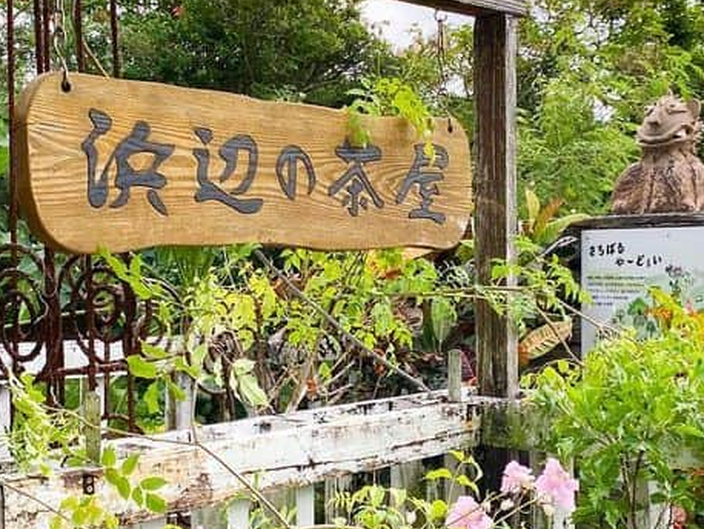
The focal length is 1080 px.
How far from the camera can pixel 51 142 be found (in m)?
1.16

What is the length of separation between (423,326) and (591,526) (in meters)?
1.62

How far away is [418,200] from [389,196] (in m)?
0.07

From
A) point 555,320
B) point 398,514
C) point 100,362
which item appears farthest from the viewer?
point 555,320

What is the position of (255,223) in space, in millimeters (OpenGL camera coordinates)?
(-119, 50, -1371)

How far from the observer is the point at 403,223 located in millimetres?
1607

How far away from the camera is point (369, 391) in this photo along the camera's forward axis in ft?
9.99

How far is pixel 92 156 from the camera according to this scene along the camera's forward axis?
120cm

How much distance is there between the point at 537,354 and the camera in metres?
3.96

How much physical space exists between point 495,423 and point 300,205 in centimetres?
58

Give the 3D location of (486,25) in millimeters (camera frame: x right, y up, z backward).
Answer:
(222, 390, -1778)

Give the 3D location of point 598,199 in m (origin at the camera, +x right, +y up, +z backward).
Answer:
(1.53, 0.40, -6.62)

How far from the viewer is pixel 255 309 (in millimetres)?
2040

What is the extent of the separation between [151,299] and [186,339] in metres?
0.15

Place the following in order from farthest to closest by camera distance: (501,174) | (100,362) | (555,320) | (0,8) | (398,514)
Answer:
1. (0,8)
2. (555,320)
3. (100,362)
4. (501,174)
5. (398,514)

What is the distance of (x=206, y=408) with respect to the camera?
3.84m

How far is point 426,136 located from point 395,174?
96mm

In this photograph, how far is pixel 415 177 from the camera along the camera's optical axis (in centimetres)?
164

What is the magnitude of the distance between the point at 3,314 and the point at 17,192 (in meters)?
0.88

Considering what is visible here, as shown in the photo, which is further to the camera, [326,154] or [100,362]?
[100,362]

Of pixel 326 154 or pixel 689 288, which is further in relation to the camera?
pixel 689 288

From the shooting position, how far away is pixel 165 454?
1309mm

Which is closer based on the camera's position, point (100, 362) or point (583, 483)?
point (583, 483)
